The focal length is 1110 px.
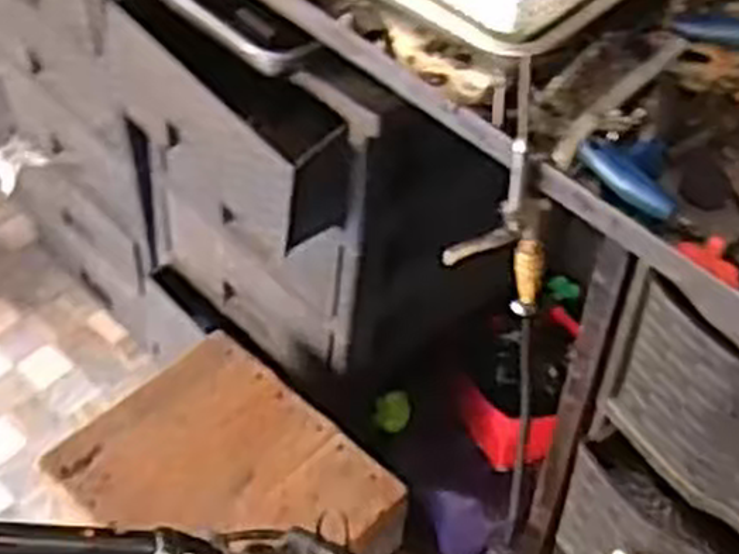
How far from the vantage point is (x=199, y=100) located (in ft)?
3.647

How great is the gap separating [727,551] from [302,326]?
1.830 ft

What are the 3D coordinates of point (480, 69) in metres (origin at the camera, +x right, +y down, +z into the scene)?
(0.094, -0.173, 0.913)

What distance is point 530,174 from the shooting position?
0.844 metres

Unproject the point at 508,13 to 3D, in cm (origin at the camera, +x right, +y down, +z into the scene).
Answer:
(10.2, -19.2, 79.7)

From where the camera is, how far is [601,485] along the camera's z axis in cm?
99.4

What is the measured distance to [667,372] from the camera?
890mm

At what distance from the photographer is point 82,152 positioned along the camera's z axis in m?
1.529

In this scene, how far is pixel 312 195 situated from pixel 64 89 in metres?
0.485

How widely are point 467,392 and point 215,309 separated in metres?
0.344

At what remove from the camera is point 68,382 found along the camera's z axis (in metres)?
1.711

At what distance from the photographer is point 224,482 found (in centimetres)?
116.5

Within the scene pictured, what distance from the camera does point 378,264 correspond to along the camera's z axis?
3.960 feet

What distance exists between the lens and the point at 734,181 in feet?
2.713

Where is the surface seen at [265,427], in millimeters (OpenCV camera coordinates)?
(-108, 161, 1204)
